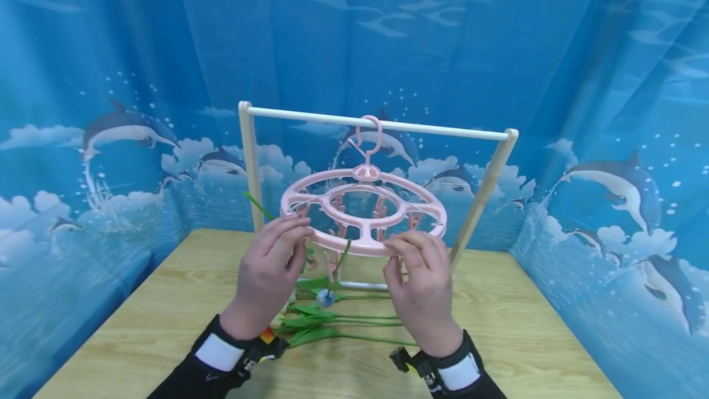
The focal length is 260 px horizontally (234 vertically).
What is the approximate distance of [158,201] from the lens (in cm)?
63.5

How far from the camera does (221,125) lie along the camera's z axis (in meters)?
0.588

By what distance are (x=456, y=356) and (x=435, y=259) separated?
132mm

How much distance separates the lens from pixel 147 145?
56.3 centimetres

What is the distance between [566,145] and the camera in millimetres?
603

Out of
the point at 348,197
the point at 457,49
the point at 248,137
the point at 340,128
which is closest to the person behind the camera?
the point at 248,137

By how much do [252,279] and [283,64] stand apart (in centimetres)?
46.0

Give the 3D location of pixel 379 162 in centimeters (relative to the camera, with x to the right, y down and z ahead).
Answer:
(5.9, -10.0, 64.2)

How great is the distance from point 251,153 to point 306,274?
0.301 m

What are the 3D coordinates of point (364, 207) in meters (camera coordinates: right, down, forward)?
(0.026, 0.023, 0.728)

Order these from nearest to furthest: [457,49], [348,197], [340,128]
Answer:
[457,49]
[340,128]
[348,197]

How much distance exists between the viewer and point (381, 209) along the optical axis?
1.902ft

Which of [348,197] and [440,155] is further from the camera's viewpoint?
[348,197]

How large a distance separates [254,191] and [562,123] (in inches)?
26.59

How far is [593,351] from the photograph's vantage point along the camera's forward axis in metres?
0.587

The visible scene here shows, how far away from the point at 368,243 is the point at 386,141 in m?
0.329

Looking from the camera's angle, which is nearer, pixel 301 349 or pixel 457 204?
pixel 301 349

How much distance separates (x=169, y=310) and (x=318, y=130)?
1.751ft

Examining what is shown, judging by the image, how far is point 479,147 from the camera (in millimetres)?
608

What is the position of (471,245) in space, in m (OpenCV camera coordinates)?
(0.359, 0.158, 0.814)

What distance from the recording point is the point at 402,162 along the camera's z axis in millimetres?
646

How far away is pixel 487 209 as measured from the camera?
73.1cm

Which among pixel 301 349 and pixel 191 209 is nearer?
pixel 301 349
